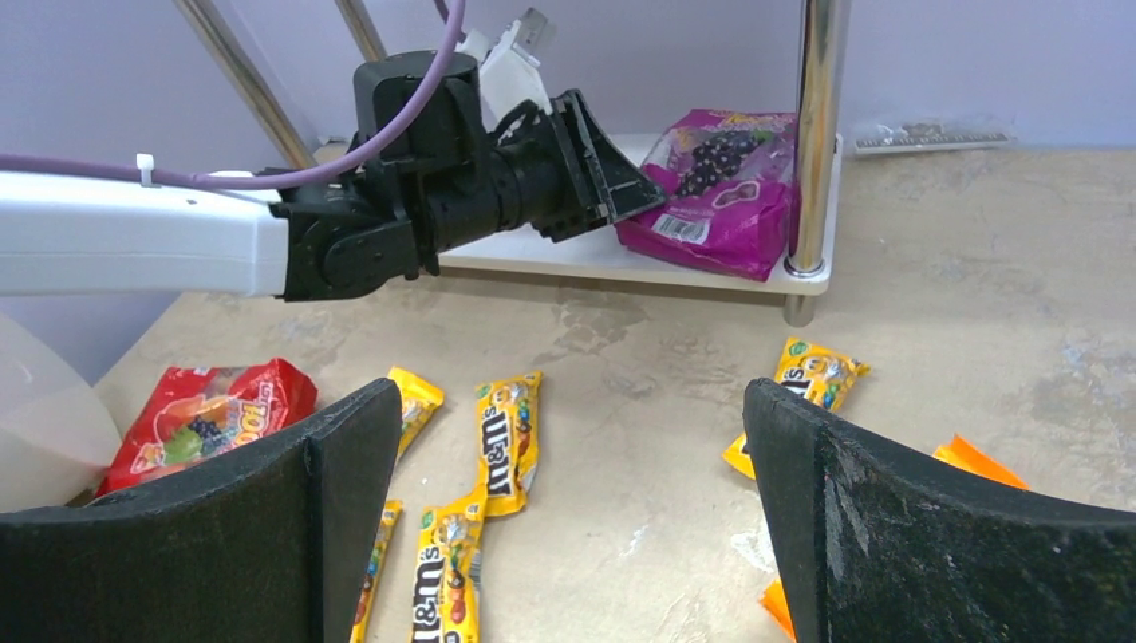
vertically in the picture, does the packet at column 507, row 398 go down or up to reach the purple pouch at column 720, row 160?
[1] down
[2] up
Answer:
2
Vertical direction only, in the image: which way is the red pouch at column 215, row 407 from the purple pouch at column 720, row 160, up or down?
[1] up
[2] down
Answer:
2
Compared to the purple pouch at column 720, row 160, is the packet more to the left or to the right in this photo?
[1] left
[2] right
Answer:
1
